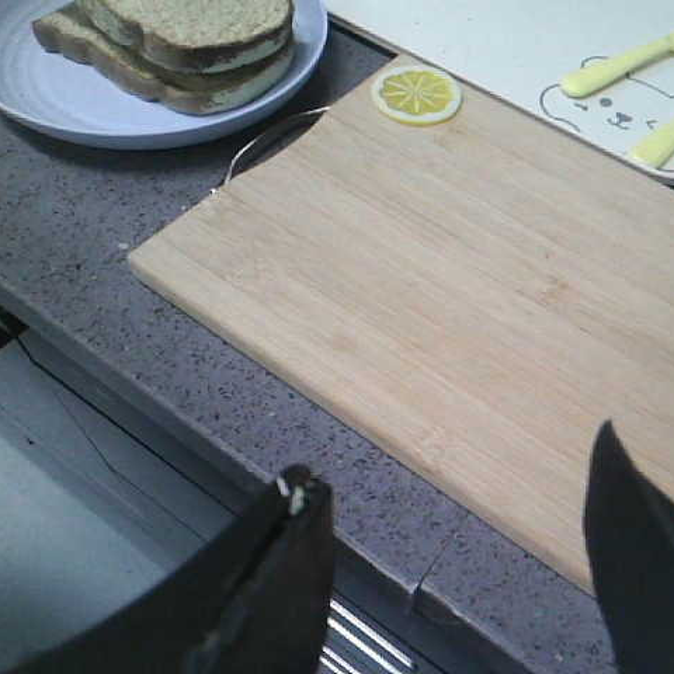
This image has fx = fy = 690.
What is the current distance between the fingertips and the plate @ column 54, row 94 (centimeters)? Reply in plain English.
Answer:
The distance separating the plate @ column 54, row 94 from the fingertips is 44 centimetres.
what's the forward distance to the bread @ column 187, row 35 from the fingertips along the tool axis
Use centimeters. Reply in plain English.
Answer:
The fingertips would draw even with the bread @ column 187, row 35 after a forward move of 34 centimetres.
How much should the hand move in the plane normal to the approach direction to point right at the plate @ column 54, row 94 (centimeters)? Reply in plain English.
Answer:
In the tool frame, pointing the fingers straight at the plate @ column 54, row 94 calls for a shift of 25 centimetres to the left and 5 centimetres up.
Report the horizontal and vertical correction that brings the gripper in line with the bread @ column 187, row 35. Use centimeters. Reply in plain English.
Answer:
For a straight-on approach to the bread @ column 187, row 35, shift the end effector 15 centimetres to the left and 8 centimetres up.
